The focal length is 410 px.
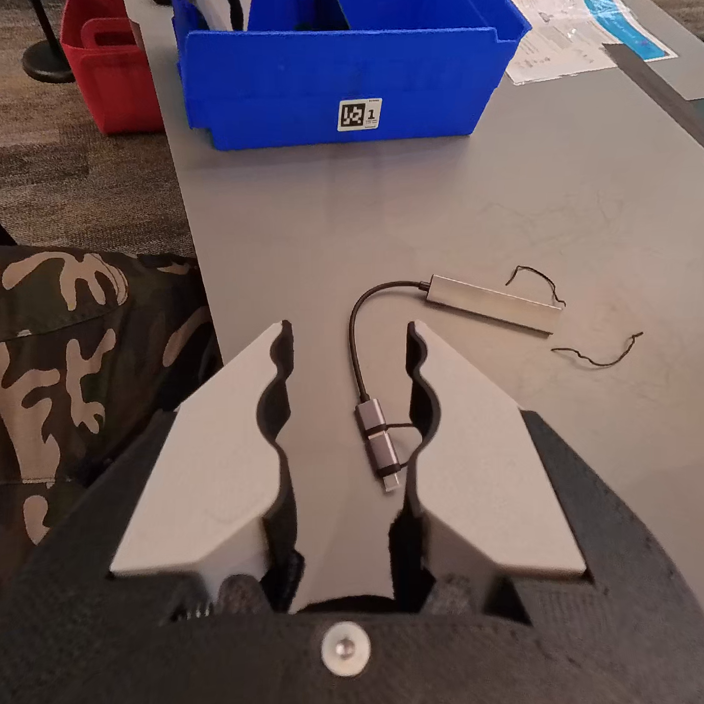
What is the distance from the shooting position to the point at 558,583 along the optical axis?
0.060 meters

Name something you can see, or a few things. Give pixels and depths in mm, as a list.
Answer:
- red bin [110, 76]: 1249 mm
- blue bin [338, 70]: 348 mm
- grey table [551, 192]: 417 mm
- silver hub [495, 303]: 329 mm

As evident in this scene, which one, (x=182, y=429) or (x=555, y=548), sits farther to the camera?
(x=182, y=429)

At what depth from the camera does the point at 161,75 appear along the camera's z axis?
0.445m

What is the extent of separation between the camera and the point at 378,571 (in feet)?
0.773

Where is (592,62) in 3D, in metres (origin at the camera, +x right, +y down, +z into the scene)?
(0.315, -0.375, 0.550)

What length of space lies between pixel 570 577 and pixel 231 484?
5.7 cm

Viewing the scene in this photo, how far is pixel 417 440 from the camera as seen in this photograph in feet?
0.908

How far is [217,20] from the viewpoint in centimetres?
38.0

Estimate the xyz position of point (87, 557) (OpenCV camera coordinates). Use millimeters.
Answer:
(-40, 32, 62)

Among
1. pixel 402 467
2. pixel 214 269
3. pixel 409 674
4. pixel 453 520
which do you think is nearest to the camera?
pixel 409 674

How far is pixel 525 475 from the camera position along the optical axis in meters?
0.077

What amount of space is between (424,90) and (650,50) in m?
0.439

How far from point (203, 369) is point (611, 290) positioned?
37.0 centimetres

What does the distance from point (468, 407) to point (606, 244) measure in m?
0.381

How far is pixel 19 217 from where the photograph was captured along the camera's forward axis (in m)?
1.210

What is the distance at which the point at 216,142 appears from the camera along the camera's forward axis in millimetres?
381
